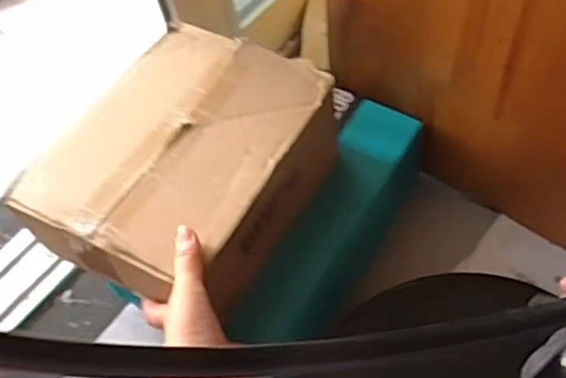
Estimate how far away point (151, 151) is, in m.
0.55
